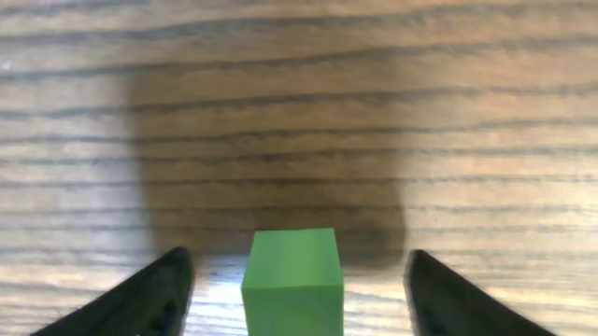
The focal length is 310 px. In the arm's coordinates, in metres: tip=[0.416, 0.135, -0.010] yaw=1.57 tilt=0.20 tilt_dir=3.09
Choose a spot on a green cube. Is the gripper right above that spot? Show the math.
Green cube: pixel (293, 287)
Spot straight below the gripper: (298, 265)
Gap right in the image ~ -0.001 m
Gap up in the image ~ 0.010 m, after correcting for the viewing angle (in raw pixels, the point is below the landing spot)
Image right, in the arm's axes = (cos(yaw), sin(yaw)) = (cos(1.57), sin(1.57)) = (0.001, 1.000)
Image up, in the arm's axes = (-sin(yaw), cos(yaw)) = (-1.000, 0.001)
Move = gap right * image right + gap up * image up = -0.001 * (0.001, 1.000) + 0.010 * (-1.000, 0.001) = (-0.010, -0.001) m
Goal = tip + move = (0.416, 0.135) + (-0.010, -0.001) = (0.406, 0.134) m
Distance to move = sqrt((-0.010)**2 + (-0.001)**2) = 0.010 m
Lined up (within 0.02 m)? 0.010 < 0.02, so yes
